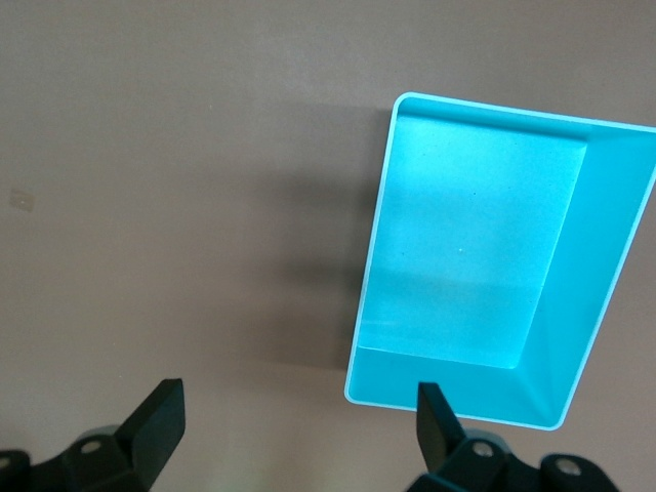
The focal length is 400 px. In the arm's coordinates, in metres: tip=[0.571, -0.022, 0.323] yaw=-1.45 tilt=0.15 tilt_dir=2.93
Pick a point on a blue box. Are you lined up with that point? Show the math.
Blue box: at (508, 209)
Where the gripper would land: (332, 227)
Offset right in the picture ≈ 0.205 m
Offset up in the picture ≈ 0.021 m
Picture right, in the arm's axes = (cos(yaw), sin(yaw)) = (cos(-1.45), sin(-1.45)) = (0.121, -0.993)
Picture up, in the arm's axes = (-sin(yaw), cos(yaw)) = (0.993, 0.121)
Move = offset right × picture right + offset up × picture up = 0.205 × (0.121, -0.993) + 0.021 × (0.993, 0.121) = (0.046, -0.201) m
Target = tip + move = (0.571, -0.022) + (0.046, -0.201) = (0.617, -0.223) m
Distance to move = √(0.046² + (-0.201)²) = 0.206 m
Lined up (within 0.02 m)? 0.206 ≥ 0.02, so no
